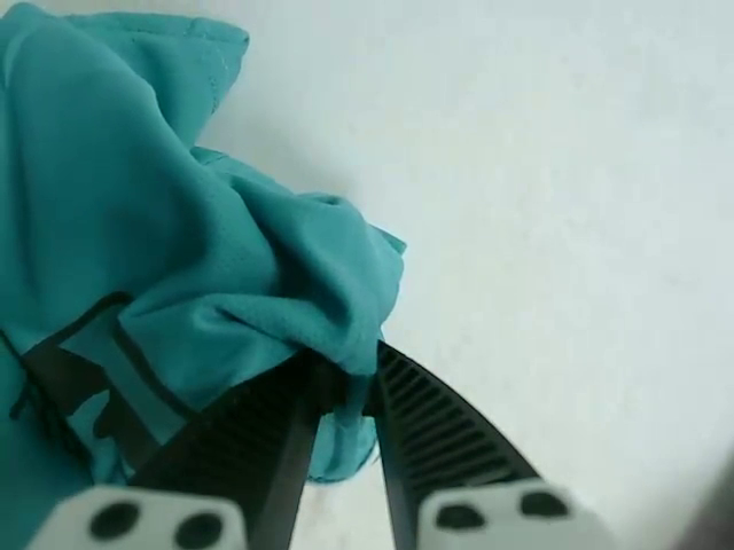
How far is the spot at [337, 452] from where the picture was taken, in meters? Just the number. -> 0.154
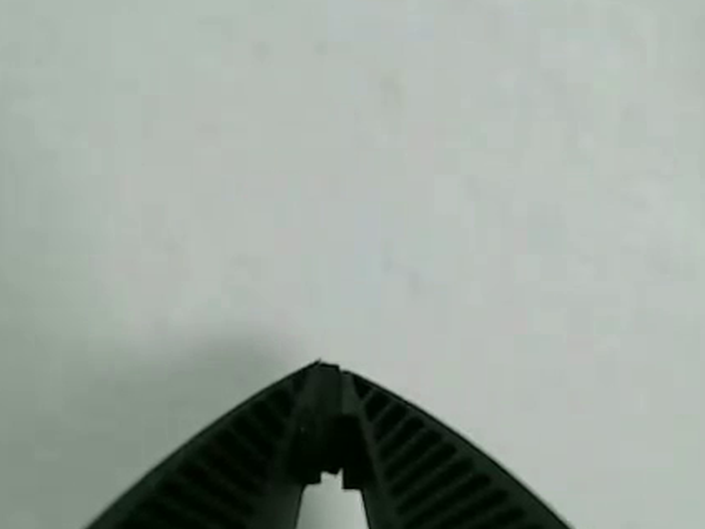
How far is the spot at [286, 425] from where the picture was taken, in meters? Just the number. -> 0.112
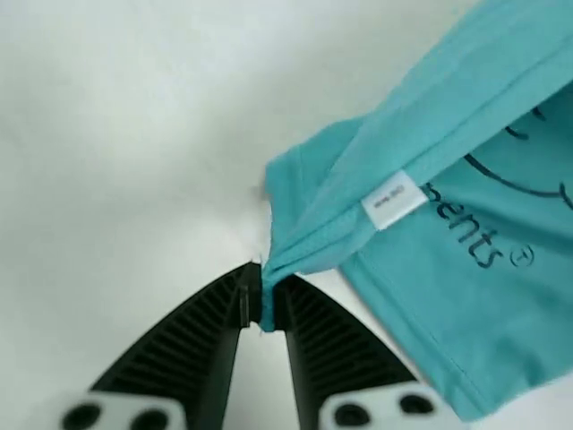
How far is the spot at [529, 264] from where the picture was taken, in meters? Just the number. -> 0.204
